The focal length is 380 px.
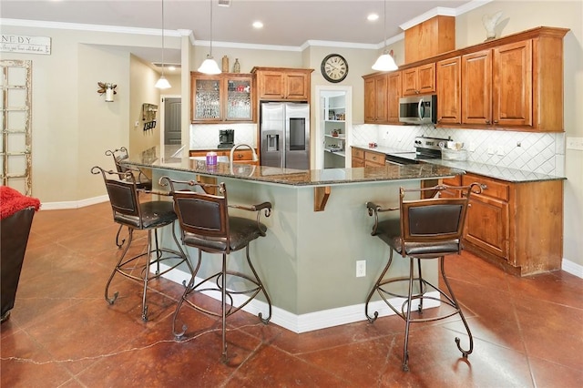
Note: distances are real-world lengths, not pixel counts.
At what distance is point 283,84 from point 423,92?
2402mm

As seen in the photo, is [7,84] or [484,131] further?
[7,84]

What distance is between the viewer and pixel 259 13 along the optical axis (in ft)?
16.4

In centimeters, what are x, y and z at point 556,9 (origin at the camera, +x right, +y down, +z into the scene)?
(240, -167, 348)

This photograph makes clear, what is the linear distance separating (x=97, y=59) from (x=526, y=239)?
249 inches

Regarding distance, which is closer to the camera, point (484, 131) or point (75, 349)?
point (75, 349)

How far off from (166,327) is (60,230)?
312 centimetres

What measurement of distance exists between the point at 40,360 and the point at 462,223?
249 centimetres

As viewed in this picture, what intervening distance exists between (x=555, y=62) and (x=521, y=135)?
2.48 feet

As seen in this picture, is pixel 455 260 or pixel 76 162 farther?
pixel 76 162

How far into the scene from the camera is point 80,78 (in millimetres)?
5930

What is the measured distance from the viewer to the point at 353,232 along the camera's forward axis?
102 inches

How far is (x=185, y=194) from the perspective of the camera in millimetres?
2182

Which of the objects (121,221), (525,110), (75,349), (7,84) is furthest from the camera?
(7,84)

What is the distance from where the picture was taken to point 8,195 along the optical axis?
2508 mm

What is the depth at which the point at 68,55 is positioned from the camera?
19.0ft

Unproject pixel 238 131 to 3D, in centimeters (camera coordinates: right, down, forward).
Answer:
(-97, -113, 696)

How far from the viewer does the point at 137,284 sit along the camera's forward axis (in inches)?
128

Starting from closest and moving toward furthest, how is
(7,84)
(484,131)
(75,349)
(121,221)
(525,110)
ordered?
(75,349), (121,221), (525,110), (484,131), (7,84)

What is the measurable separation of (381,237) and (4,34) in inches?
242

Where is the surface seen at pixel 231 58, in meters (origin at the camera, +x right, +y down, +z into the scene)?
(-1.05, -2.37, 6.74)

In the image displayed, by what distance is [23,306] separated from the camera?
9.26 ft

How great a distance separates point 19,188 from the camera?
19.0 feet
